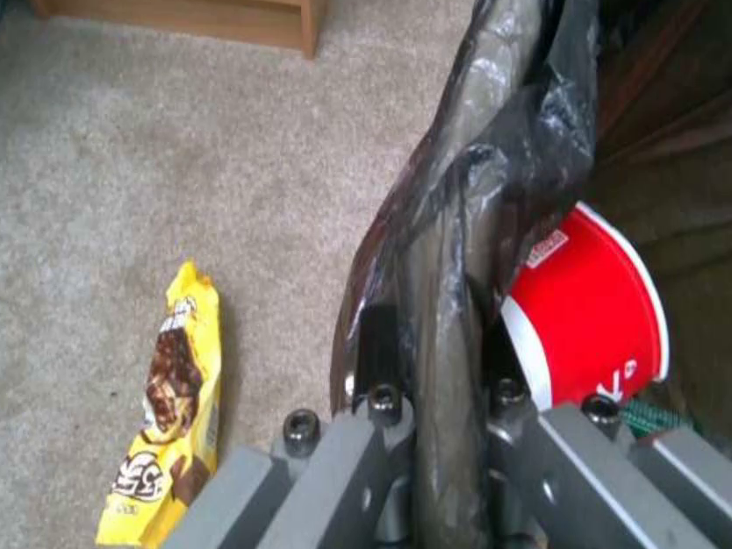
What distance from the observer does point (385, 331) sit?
0.126 meters

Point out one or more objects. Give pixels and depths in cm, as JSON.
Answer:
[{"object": "yellow wrapper", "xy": [168, 416], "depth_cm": 32.7}, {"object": "dark liner", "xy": [482, 179], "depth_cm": 10.7}]

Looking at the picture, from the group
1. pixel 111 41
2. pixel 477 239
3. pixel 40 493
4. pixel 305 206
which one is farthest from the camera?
pixel 111 41

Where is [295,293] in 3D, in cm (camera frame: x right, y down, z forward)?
(-7.1, 1.5, 43.9)

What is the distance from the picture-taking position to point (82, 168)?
50.0 centimetres

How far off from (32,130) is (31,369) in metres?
0.251

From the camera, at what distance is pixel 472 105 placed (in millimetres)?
116

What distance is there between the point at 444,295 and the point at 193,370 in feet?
0.990

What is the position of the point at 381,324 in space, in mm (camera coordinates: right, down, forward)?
(5, 11, 128)

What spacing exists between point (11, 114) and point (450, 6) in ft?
2.009

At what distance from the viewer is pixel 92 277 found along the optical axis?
43.7 centimetres

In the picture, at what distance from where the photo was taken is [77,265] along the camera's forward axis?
0.442 meters

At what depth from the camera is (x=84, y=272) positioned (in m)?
0.439

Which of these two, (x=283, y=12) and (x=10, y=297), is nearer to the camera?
(x=10, y=297)

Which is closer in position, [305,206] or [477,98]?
[477,98]

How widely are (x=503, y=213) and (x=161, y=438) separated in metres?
0.295

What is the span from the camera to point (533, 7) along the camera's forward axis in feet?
0.389

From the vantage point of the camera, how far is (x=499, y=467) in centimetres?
10.1
